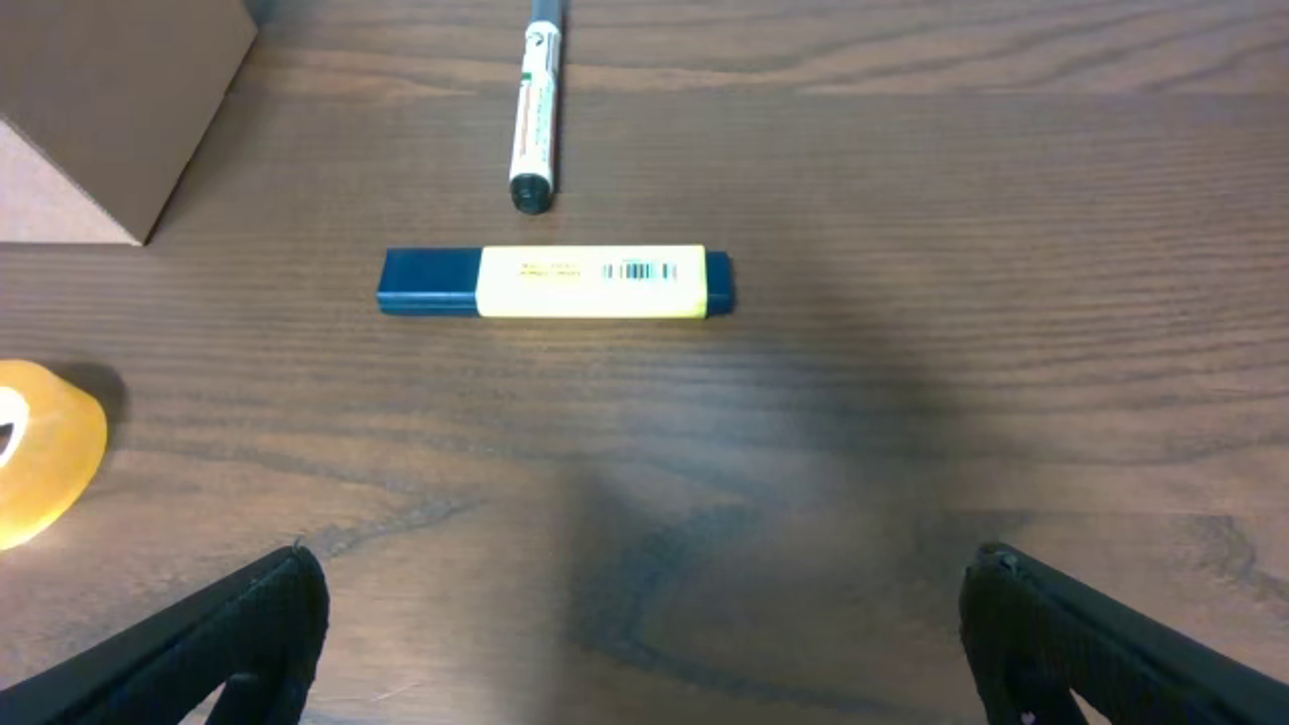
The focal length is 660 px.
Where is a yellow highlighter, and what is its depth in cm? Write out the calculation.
Position in the image: (486, 280)
Endpoints: (381, 281), (732, 281)
Size in pixels = 732 − 381 = 351 px
Physical size ≈ 11.6 cm
Depth = focal length × physical size ÷ size in pixels = 660 × 11.6 ÷ 351 = 21.8 cm
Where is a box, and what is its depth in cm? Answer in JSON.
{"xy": [117, 67], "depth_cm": 23.4}
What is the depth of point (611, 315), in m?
0.215
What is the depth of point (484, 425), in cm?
20.6
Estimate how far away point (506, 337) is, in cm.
22.2
